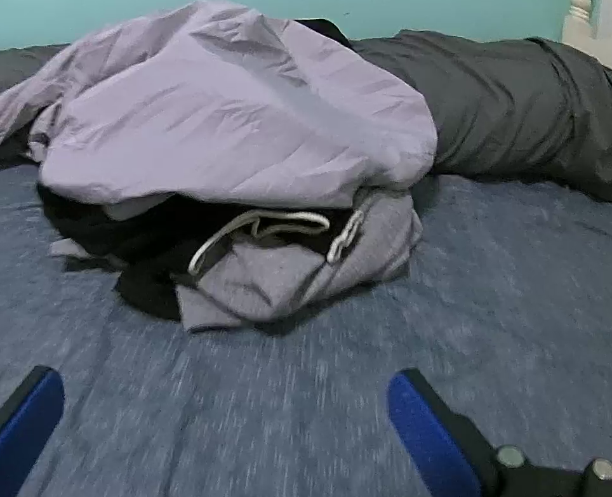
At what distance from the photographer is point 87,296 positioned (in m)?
0.398

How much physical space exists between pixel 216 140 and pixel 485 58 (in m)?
0.642

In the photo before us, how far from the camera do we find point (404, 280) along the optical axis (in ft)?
1.552

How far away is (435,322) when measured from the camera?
16.70 inches

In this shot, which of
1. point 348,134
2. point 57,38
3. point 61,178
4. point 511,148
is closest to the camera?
point 61,178

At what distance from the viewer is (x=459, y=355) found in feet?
1.281

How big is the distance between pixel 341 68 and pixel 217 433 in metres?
0.516

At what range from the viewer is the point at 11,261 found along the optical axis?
1.363 ft

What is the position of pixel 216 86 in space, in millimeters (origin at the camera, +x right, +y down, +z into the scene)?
(-85, -166, 365)

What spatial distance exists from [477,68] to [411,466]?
69.8cm

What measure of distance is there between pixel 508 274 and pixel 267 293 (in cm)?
34.5

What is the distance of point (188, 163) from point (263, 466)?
276 mm

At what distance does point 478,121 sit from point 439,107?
0.077 m

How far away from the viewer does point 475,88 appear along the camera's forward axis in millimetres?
637

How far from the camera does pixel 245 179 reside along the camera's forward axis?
35.3 centimetres

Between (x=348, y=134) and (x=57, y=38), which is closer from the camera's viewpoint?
(x=348, y=134)

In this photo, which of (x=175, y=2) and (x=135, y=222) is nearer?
(x=135, y=222)

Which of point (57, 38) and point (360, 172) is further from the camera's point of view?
point (57, 38)

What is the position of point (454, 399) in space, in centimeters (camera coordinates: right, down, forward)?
(15.3, 14.4, 34.6)

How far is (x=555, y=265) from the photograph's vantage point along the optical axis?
1.667 feet

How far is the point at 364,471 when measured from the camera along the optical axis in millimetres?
287

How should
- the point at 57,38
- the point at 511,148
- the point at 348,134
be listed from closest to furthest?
1. the point at 348,134
2. the point at 511,148
3. the point at 57,38

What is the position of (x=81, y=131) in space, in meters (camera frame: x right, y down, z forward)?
(-0.245, -0.136, 0.370)
